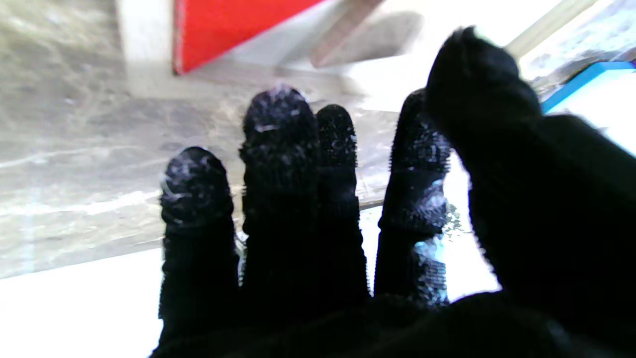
[request] Say the depth of pixel (x=176, y=137).
A: 13.3 cm
B: 7.6 cm
[reply] A
[request] Please tell me the depth of pixel (x=228, y=156) as seen from the camera.
A: 16.2 cm
B: 11.4 cm
[reply] A
[request] How far off is pixel (x=57, y=143) from whoever took this picture?
A: 11.4 cm
B: 6.6 cm
[reply] A
[request] What distance is pixel (x=120, y=93) from the camera at?
A: 9.9 cm
B: 5.7 cm
[reply] A
[request] Is pixel (x=140, y=325) nearer to the point the photo was taken from than pixel (x=328, y=147)?
A: Yes
B: No
[reply] B
[request] Given 20 cm, is pixel (x=84, y=99) nearer the camera than that?
A: Yes
B: No
[reply] A
